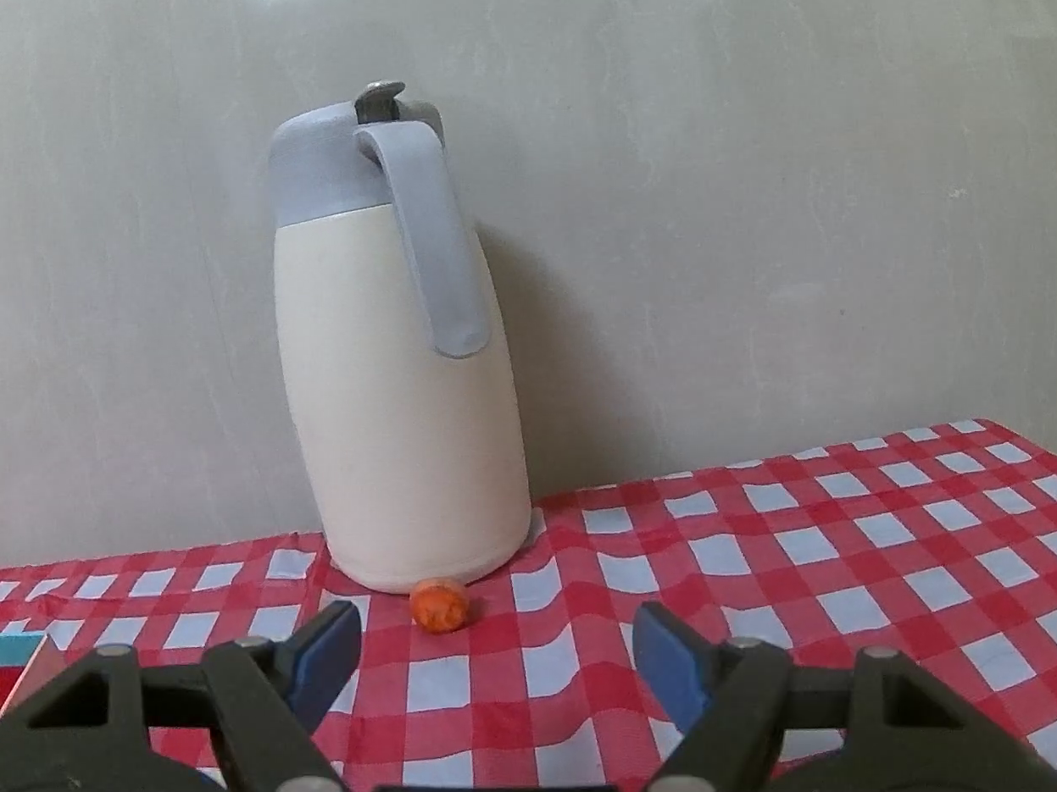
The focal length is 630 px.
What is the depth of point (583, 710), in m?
0.246
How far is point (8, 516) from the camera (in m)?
0.478
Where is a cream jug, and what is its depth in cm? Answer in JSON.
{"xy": [413, 398], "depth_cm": 31.0}
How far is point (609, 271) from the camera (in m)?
0.426
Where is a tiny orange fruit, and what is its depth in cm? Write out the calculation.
Location: (439, 607)
Endpoints: (408, 606), (472, 606)
Span in pixels = 472 - 408 = 64 px
Real span ≈ 3.3 cm
Depth = focal length * real span / span in pixels = 630 * 3.3 / 64 = 32.5 cm
